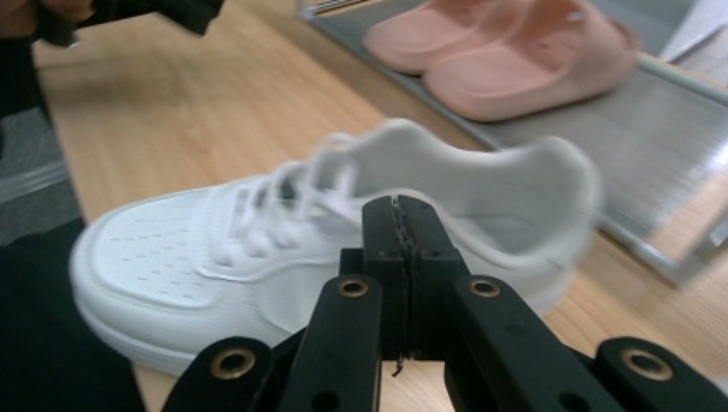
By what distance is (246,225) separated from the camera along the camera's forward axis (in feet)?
0.581

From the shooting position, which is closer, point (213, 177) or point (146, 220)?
point (146, 220)

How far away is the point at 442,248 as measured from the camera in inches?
3.37

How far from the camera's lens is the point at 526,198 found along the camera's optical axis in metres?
0.208

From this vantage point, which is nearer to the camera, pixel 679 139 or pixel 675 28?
pixel 679 139

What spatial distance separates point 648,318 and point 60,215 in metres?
1.396

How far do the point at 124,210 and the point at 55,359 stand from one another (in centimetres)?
16.3

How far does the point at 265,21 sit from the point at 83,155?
27.6 centimetres

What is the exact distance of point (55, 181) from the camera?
118.8cm

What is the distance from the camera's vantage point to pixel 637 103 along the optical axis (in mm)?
373

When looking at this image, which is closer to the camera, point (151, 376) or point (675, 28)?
point (151, 376)

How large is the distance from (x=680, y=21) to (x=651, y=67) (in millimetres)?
1297

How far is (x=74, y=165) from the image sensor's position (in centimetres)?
30.4

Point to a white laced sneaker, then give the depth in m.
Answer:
[325,232], 0.163 m

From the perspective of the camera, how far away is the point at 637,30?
1.408 metres

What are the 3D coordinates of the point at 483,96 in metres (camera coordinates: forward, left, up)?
(0.324, -0.106, 0.096)

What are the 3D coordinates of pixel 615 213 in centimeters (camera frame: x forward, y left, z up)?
(28.0, -19.2, -0.5)

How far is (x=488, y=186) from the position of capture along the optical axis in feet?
0.709
